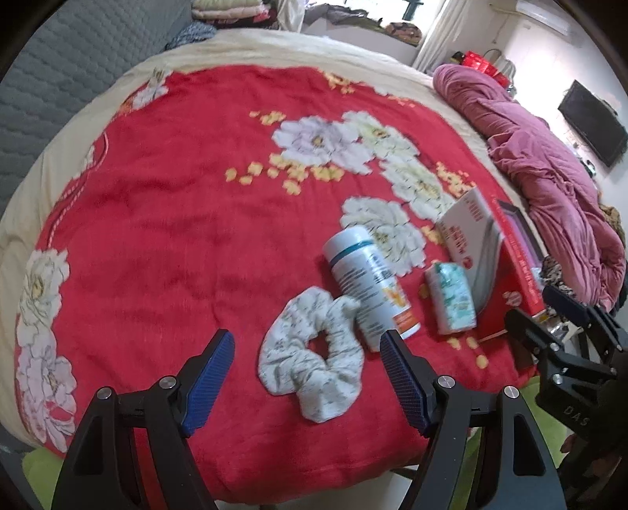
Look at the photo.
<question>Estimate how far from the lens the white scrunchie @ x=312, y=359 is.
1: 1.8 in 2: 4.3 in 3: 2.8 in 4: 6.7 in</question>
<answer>4</answer>
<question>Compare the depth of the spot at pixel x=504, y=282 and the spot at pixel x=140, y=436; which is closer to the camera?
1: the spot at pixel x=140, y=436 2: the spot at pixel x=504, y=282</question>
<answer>1</answer>
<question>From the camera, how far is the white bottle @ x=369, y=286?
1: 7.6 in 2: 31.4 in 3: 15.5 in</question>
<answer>1</answer>
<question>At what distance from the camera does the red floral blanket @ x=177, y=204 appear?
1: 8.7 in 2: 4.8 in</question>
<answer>1</answer>
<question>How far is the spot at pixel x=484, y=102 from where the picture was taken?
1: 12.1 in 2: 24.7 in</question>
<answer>2</answer>
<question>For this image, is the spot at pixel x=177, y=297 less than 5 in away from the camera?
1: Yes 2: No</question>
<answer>2</answer>
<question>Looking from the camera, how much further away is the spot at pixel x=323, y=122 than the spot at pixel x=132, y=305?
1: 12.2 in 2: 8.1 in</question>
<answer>2</answer>
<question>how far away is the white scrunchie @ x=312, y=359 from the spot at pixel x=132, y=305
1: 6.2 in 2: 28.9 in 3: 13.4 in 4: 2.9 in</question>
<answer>1</answer>
